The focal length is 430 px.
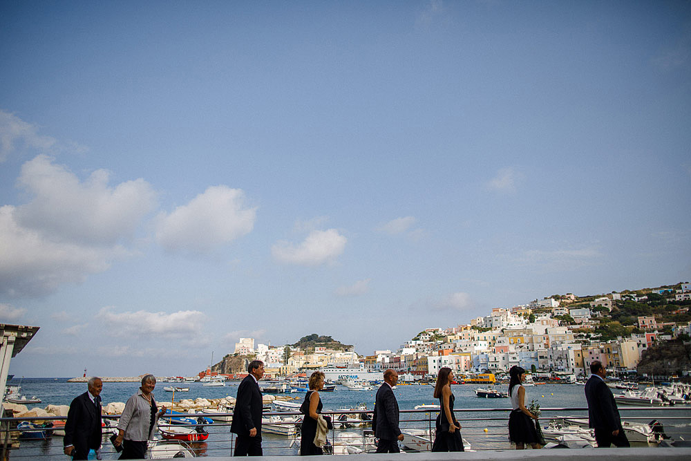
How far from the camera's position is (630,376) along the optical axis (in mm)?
77500

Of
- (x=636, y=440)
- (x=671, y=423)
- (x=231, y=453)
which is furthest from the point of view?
(x=671, y=423)

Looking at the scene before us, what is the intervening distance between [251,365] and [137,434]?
1406 mm

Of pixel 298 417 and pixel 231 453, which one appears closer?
pixel 231 453

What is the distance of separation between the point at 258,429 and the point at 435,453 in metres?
2.48

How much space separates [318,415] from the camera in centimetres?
477

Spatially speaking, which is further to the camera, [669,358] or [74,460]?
[669,358]

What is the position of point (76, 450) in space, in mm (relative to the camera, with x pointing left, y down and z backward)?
(2951, 2410, -4711)

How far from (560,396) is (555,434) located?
57.4m

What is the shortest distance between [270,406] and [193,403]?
26.4ft

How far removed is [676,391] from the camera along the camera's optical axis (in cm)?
3638

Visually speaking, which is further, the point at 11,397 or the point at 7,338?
the point at 11,397

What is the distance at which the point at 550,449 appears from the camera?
3035 millimetres

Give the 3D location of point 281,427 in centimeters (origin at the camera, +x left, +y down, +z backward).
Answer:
(324, 997, -2175)

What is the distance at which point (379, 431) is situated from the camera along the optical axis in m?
4.90

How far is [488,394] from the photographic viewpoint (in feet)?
188

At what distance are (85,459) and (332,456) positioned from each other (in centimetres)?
346

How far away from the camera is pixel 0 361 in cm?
707

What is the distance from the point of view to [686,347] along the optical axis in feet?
220

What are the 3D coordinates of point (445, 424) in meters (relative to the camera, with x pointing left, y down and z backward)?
(-1.12, 2.17, -4.82)

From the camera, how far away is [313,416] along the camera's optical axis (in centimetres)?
477

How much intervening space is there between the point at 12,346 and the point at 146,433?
4368mm

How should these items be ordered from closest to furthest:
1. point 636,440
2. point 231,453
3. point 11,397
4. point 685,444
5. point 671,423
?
point 231,453 < point 636,440 < point 685,444 < point 671,423 < point 11,397
